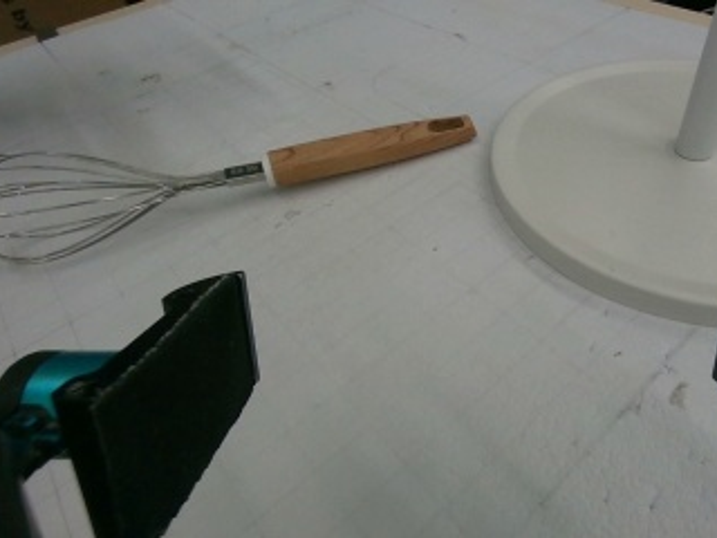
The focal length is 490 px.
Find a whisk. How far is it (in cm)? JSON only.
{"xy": [45, 202], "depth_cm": 28.4}
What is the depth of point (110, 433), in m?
0.056
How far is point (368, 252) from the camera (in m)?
0.235
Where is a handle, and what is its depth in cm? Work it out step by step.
Location: (343, 153)
Opposite edges: (273, 169), (474, 125)
Apparent span = sqrt((474 - 273)^2 + (169 - 125)^2) = 206 px
Real span: about 11.5 cm
Depth = focal length * real span / apparent span = 490 * 11.5 / 206 = 27.4 cm
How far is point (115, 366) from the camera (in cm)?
6.2
